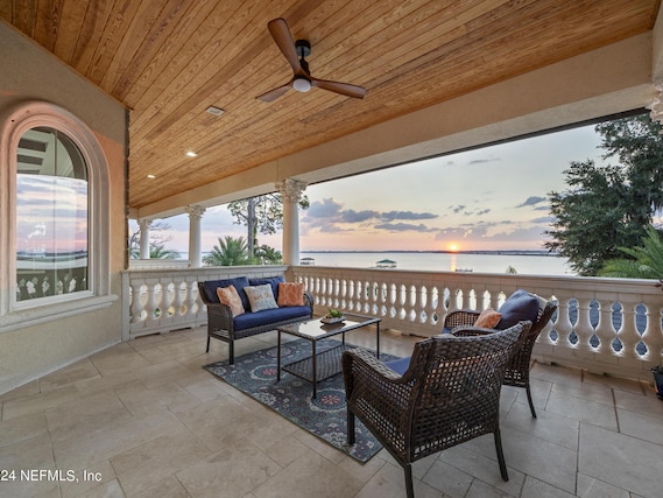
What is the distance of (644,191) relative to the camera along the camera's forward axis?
19.1 feet

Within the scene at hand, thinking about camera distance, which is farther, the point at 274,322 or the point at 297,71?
the point at 274,322

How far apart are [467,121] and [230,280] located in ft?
11.6

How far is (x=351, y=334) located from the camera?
4.25 m

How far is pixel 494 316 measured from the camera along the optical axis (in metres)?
2.34

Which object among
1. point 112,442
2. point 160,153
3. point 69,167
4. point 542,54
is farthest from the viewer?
point 160,153

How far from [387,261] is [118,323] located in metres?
4.79

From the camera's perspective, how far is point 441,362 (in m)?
1.27

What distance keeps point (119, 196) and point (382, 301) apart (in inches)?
154

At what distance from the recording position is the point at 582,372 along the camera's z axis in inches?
112

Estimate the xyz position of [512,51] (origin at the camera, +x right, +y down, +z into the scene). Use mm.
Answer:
(1723, -1869, 2724)

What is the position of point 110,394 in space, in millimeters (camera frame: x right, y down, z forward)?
(-1853, 1228, 2593)

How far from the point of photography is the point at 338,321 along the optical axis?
122 inches

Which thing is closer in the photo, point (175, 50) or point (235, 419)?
point (235, 419)

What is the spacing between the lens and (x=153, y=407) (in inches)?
93.3

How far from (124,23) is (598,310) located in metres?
5.17

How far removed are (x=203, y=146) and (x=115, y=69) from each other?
6.85 ft

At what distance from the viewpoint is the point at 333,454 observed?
5.80ft

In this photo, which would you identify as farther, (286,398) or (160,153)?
(160,153)

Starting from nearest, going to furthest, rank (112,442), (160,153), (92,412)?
(112,442) → (92,412) → (160,153)

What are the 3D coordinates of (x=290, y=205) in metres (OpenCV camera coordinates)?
(-0.79, -0.85, 5.92)

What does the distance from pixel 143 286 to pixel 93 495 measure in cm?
325

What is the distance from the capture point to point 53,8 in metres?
2.53
